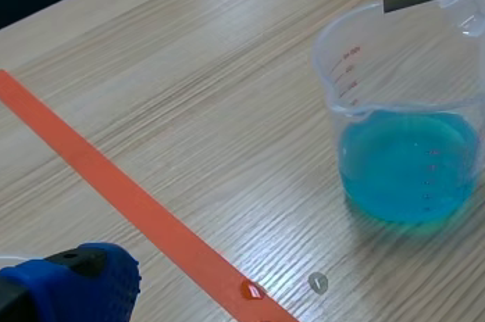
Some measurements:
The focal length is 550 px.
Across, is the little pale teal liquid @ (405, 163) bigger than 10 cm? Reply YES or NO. NO
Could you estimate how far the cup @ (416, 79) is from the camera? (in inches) 12.2 in
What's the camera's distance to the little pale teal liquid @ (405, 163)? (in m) 0.253 m
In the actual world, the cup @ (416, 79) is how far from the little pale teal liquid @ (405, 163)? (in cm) 8.0 cm
